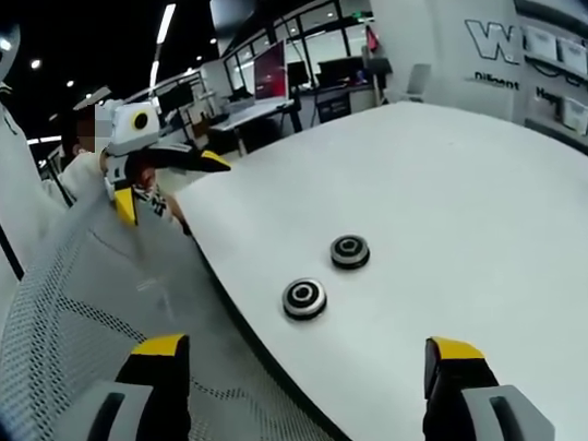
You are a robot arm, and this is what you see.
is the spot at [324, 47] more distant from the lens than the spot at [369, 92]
yes

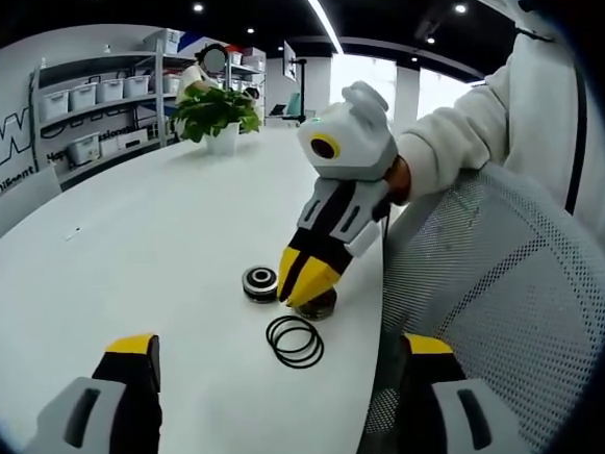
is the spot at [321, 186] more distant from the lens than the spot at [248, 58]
no

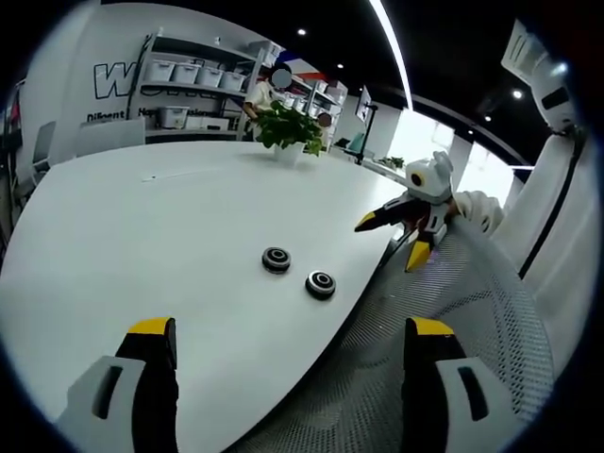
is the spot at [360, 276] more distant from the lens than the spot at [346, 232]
no

